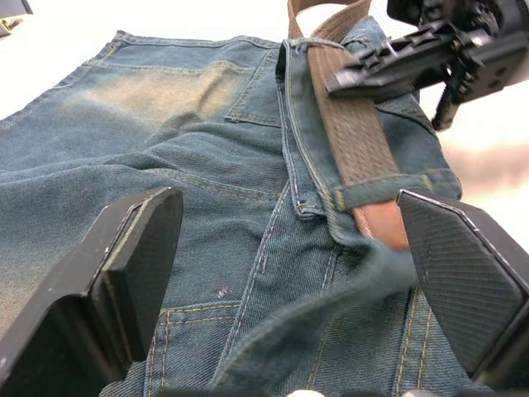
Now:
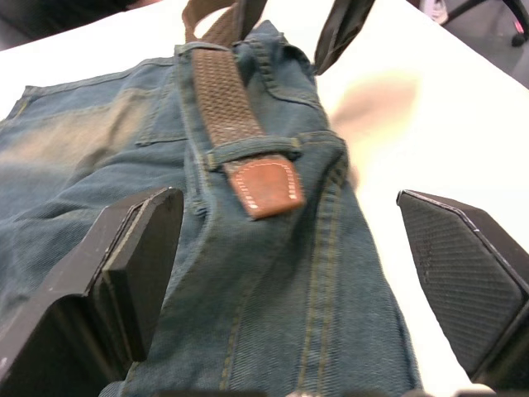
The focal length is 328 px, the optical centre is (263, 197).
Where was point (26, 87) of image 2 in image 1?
[118, 31]
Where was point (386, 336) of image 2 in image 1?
[446, 380]
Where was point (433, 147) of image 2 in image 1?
[518, 203]
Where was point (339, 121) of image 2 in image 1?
hidden
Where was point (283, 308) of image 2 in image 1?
[347, 322]
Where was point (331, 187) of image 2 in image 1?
hidden
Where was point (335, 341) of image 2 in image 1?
[394, 369]
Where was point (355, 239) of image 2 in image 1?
hidden
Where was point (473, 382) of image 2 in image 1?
on the gripper
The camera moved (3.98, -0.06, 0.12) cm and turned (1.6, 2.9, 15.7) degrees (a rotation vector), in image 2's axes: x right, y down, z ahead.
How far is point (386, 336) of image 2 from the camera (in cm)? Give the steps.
Match in image 1: (446, 380)
Lens distortion: small
Without the rotation = (446, 380) rotated by (-1.6, -2.9, -15.7) degrees = (470, 333)
Shift in x = 470 - 386 = 84 px
Pixels from centre = 470 - 263 = 207 px
Depth = (focal length * move right - pixels from centre * move ahead) / shift = (328 * 3.98 - 207 * 0.12) / 84 = (1305.44 - 24.84) / 84 = 1280.6 / 84 = 15.2 cm
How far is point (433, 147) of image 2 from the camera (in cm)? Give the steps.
Match in image 1: (518, 203)
Lens distortion: small
Without the rotation = (518, 203) rotated by (-1.6, -2.9, -15.7) degrees = (486, 147)
Shift in x = 486 - 433 = 53 px
Pixels from centre = 486 - 263 = 223 px
Depth = (focal length * move right - pixels from centre * move ahead) / shift = (328 * 3.98 - 223 * 0.12) / 53 = (1305.44 - 26.76) / 53 = 1278.68 / 53 = 24.1 cm
